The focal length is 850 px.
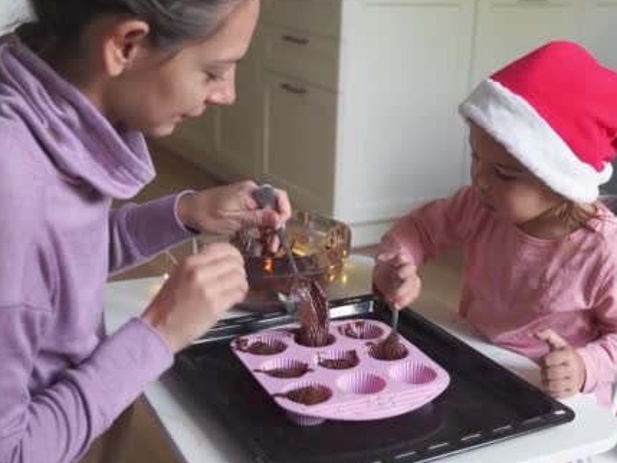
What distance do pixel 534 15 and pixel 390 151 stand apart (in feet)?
2.51

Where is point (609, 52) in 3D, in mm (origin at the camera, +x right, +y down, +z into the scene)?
(1210, -721, 3383)

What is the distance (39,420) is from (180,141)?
3.58 m

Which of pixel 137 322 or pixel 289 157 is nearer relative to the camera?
pixel 137 322

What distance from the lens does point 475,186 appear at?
1199 millimetres

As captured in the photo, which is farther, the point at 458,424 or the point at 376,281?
the point at 376,281

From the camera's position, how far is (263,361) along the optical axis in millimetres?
937

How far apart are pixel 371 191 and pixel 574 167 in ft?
6.34

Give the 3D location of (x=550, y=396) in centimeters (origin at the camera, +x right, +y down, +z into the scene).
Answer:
(26, 18, 91)

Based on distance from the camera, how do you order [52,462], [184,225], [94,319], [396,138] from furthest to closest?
[396,138] > [184,225] > [94,319] > [52,462]

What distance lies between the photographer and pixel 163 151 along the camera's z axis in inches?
173

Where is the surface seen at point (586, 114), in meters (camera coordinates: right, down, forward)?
(0.36, -0.15, 1.08)

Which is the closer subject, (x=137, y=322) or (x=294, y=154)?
(x=137, y=322)

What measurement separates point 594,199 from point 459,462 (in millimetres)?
509

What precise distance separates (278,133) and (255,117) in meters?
0.22

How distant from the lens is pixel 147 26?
755mm

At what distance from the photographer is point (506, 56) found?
3140mm

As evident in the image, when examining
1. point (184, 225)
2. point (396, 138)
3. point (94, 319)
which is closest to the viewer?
point (94, 319)

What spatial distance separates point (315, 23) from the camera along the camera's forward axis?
2.90 meters

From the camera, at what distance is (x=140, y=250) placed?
1109 millimetres

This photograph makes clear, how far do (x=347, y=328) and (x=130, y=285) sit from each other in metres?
0.36

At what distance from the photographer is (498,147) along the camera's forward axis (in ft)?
3.74

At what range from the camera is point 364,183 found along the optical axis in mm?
3000
